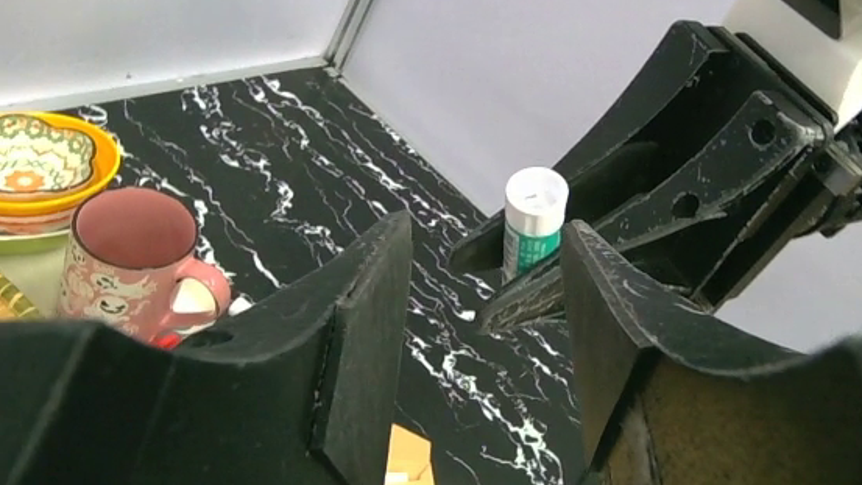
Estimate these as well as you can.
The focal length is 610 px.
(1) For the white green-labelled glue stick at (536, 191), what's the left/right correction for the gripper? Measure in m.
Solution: 0.015 metres to the right
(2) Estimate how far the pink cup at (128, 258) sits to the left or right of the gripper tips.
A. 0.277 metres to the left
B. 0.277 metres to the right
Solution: A
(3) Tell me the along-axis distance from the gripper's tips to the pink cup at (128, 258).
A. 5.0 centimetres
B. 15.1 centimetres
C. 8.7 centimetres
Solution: B
